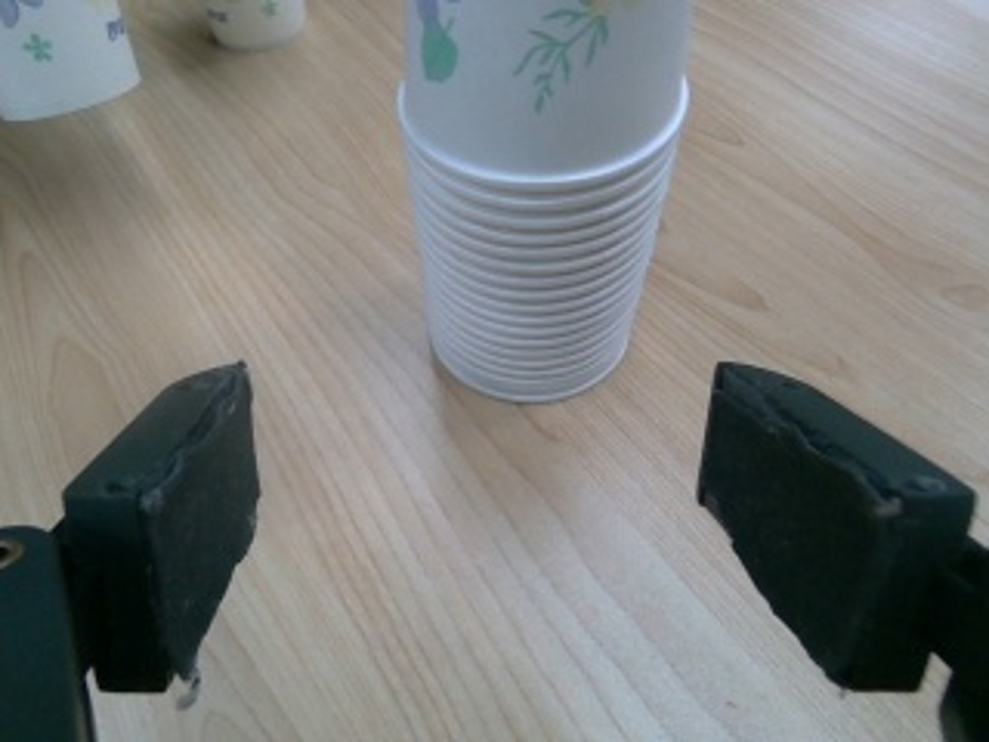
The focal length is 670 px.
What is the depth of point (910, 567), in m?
0.07
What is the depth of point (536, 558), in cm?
19.8
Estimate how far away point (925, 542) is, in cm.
6.5
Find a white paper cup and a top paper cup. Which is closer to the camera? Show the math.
White paper cup: at (47, 51), depth ≈ 22.9 cm
Top paper cup: at (542, 78), depth ≈ 13.4 cm
Depths: 13.4 < 22.9
Answer: top paper cup
